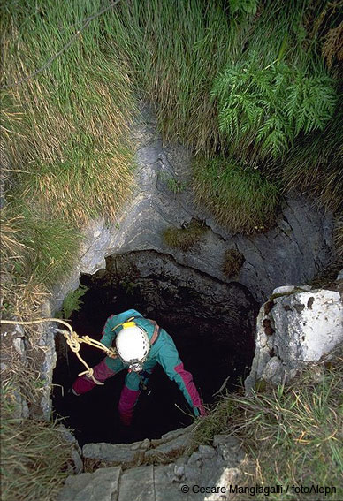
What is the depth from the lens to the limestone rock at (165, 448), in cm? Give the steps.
Edge pixels: (146, 457), (190, 439)
Physical size across the line of sight ≈ 32.9 cm
Size in pixels = √((190 - 146)² + (457 - 439)²) = 48 px
Focal length ≈ 410 px
Depth = focal length × physical size / size in pixels = 410 × 32.9 / 48 = 281.0 cm
